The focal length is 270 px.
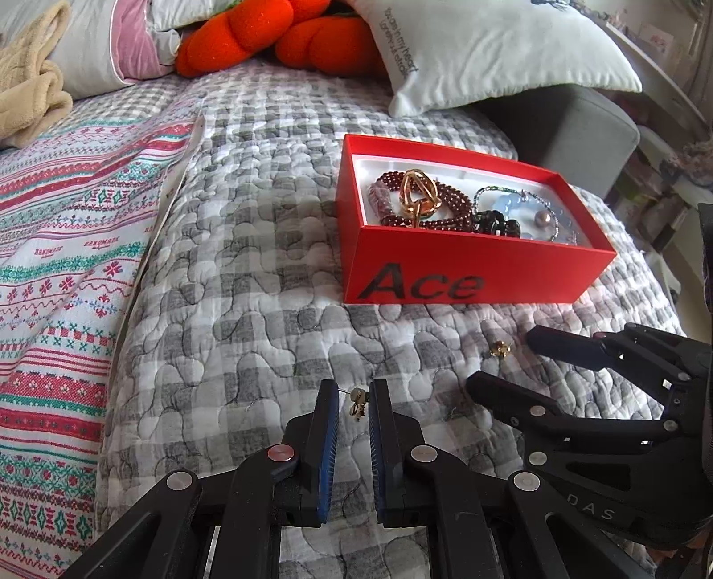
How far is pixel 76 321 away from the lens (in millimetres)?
177

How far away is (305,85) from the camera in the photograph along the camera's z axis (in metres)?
0.450

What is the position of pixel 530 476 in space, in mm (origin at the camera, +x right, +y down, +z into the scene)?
(42, 43, 64)

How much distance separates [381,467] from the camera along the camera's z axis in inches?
2.99

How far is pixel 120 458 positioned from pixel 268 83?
54.6cm

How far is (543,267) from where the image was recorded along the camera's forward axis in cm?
17.7

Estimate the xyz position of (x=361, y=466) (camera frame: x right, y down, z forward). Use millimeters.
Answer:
(2, 72, 130)

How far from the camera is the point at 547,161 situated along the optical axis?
0.380 m

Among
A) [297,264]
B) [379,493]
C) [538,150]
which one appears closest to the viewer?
[379,493]

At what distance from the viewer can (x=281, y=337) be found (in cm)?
16.4

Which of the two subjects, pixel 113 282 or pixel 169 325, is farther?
pixel 113 282

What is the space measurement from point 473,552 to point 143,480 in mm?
143

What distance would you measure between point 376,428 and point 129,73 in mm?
808

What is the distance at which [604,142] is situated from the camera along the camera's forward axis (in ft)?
1.122

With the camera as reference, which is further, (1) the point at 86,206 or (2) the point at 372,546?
(1) the point at 86,206

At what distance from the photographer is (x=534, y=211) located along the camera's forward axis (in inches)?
8.20

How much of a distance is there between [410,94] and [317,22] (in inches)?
12.19

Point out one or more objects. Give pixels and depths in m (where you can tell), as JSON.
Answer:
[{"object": "red box", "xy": [467, 267], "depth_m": 0.170}, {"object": "patterned striped blanket", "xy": [67, 249]}, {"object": "small gold earring", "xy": [358, 403]}, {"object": "orange plush", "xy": [302, 39], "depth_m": 0.462}, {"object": "white pillow", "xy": [491, 49], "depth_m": 0.308}]
